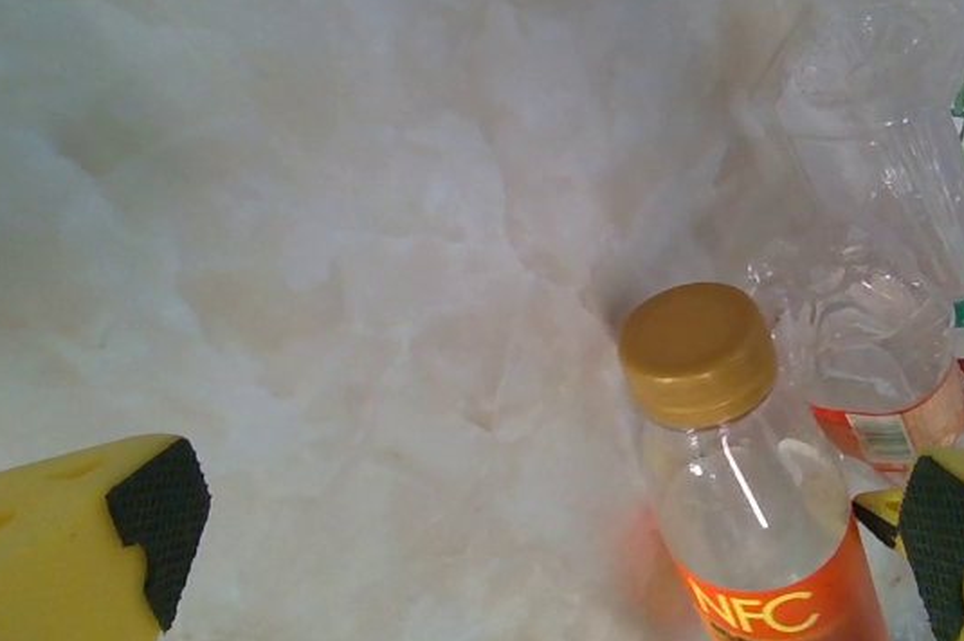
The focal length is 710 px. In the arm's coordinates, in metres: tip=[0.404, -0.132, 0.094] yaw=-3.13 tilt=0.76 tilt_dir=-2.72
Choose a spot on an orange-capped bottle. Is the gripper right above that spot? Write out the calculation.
Orange-capped bottle: pixel (746, 483)
Going straight down, the gripper lands at: (309, 327)
Offset right in the image ≈ 0.093 m
Offset up in the image ≈ -0.050 m
Image right, in the arm's axes = (cos(yaw), sin(yaw)) = (cos(-3.13), sin(-3.13)) = (-1.000, -0.012)
Image up, in the arm's axes = (-sin(yaw), cos(yaw)) = (0.012, -1.000)
Move = offset right · image right + offset up · image up = 0.093 · (-1.000, -0.012) + (-0.050) · (0.012, -1.000) = (-0.094, 0.049) m
Target = tip + move = (0.404, -0.132) + (-0.094, 0.049) = (0.310, -0.083) m
Length of the move = √((-0.094)² + 0.049²) = 0.106 m
Lined up (within 0.02 m)? 0.106 ≥ 0.02, so no
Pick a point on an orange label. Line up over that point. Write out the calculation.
Orange label: pixel (831, 607)
Going straight down, the gripper lands at: (309, 327)
Offset right in the image ≈ 0.118 m
Offset up in the image ≈ -0.091 m
Image right, in the arm's axes = (cos(yaw), sin(yaw)) = (cos(-3.13), sin(-3.13)) = (-1.000, -0.012)
Image up, in the arm's axes = (-sin(yaw), cos(yaw)) = (0.012, -1.000)
Move = offset right · image right + offset up · image up = 0.118 · (-1.000, -0.012) + (-0.091) · (0.012, -1.000) = (-0.119, 0.090) m
Target = tip + move = (0.404, -0.132) + (-0.119, 0.090) = (0.285, -0.042) m
Length of the move = √((-0.119)² + 0.090²) = 0.149 m
Lined up to begin with (within 0.02 m)? 0.149 ≥ 0.02, so no
